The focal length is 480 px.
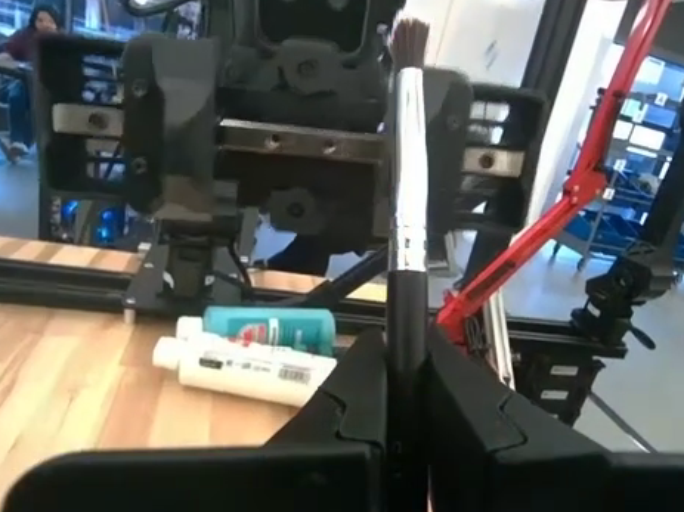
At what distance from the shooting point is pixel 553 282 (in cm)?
409.0

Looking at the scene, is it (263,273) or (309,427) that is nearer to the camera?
(309,427)

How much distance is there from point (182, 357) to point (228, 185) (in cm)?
28.6

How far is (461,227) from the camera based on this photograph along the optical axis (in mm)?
192

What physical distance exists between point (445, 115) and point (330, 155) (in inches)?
1.75

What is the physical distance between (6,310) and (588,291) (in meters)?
0.76

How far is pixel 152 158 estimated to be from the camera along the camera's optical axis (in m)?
0.16

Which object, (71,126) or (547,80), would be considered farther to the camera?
(547,80)

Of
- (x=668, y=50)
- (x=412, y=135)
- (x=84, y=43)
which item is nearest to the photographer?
(x=412, y=135)

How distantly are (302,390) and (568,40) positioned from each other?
0.47 meters

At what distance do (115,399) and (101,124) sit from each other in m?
0.31

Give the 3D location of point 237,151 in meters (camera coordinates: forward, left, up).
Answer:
(0.182, 0.039, 0.039)

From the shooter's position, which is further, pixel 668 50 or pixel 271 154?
pixel 668 50

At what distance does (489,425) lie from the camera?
0.06 metres

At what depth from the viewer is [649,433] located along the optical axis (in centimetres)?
215.5

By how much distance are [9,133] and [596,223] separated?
17.299 ft

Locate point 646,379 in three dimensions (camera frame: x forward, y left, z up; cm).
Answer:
(271.4, -180.7, -73.7)

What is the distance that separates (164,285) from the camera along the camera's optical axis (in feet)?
1.85

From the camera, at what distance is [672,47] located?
4.44 metres

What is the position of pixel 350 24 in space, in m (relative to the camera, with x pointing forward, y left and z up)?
(0.188, -0.004, 0.091)

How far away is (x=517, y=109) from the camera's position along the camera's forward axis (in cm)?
18.3

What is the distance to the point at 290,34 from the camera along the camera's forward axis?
18.9cm

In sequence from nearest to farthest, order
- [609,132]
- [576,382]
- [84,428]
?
[84,428] < [609,132] < [576,382]
